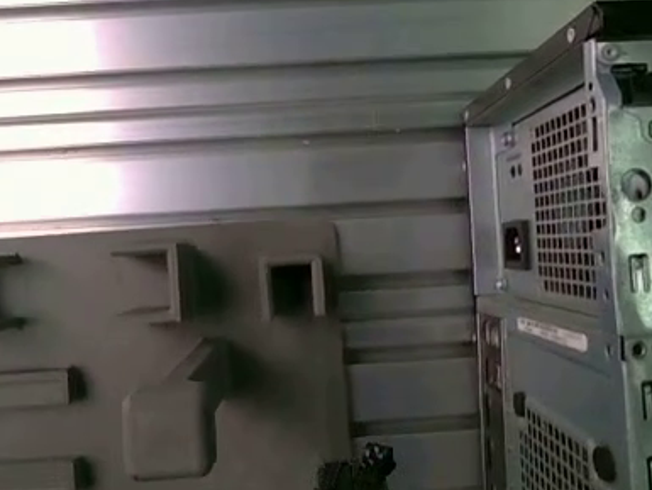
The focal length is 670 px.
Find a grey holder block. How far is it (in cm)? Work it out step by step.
Location: (170, 434)
Edges: (122, 410), (215, 410)
Size in the image = 215 - 122 = 93 px
Real size ≈ 3.1 cm
Depth = focal length × real size / size in the image = 670 × 3.1 / 93 = 22.3 cm
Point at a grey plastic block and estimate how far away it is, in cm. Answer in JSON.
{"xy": [24, 389], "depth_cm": 34.7}
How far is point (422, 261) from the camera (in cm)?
36.9
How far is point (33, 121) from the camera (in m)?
0.370
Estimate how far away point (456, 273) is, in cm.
37.1
